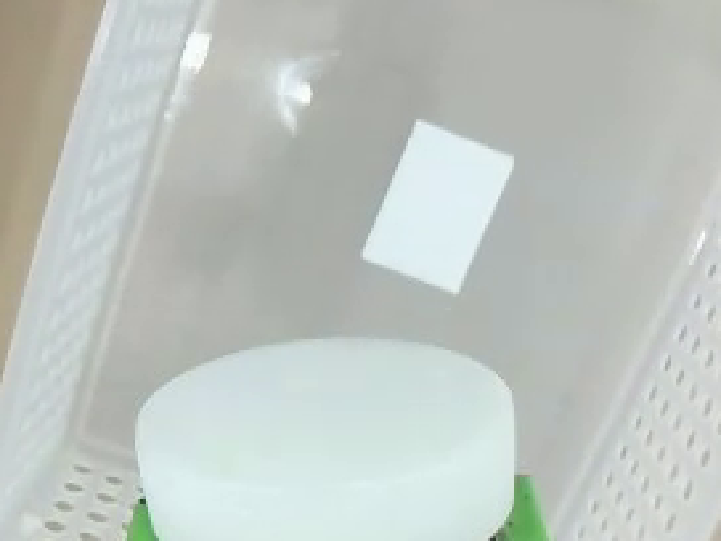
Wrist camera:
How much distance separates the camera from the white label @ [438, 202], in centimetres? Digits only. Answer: 31.4
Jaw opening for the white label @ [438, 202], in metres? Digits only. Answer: 0.036
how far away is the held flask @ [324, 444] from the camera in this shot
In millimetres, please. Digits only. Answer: 125
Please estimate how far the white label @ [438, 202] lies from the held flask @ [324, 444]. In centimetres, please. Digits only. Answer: 20.2
